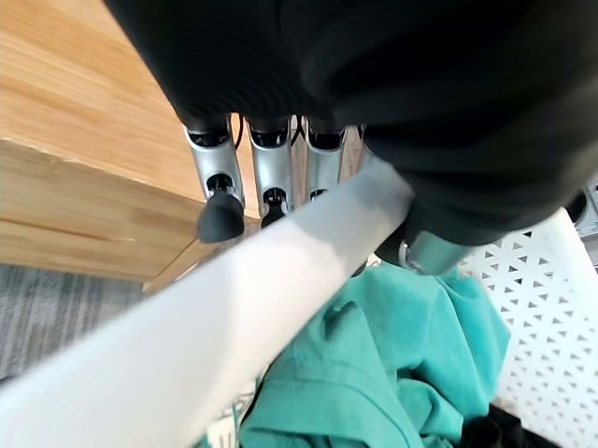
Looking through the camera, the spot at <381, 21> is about 45 mm away.
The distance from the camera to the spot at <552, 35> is 38 mm.
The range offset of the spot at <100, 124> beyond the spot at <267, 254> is 210 mm.
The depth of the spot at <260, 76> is 66 mm.
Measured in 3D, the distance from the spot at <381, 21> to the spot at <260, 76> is 31 mm.
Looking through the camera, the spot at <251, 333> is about 57 mm away.
